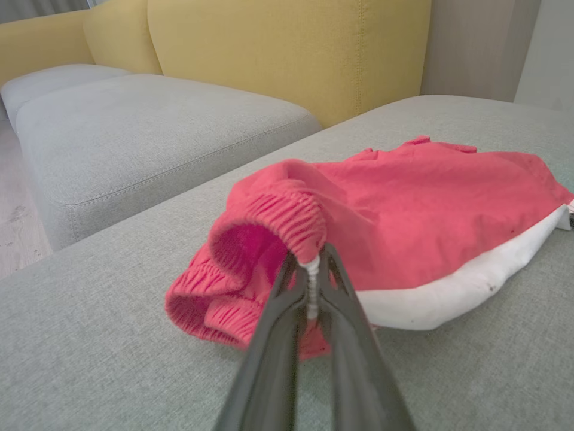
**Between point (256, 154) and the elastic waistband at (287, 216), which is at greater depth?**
Point (256, 154).

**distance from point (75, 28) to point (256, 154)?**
Around 2320 millimeters.

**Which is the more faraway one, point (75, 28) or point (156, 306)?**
Point (75, 28).

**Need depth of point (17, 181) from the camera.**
Around 1404 millimeters.

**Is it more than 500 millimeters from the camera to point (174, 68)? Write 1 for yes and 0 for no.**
1

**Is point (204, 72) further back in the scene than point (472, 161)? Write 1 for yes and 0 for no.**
1

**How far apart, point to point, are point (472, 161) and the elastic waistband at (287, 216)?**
Around 188 millimeters.

